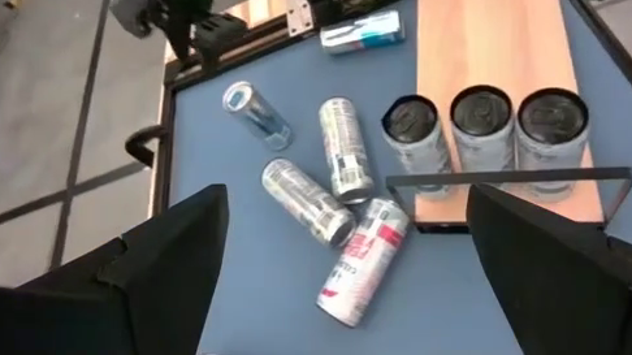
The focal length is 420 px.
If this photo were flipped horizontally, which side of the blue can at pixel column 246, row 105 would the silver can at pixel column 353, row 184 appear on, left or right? Left
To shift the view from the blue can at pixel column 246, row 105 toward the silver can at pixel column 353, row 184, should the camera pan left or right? Right
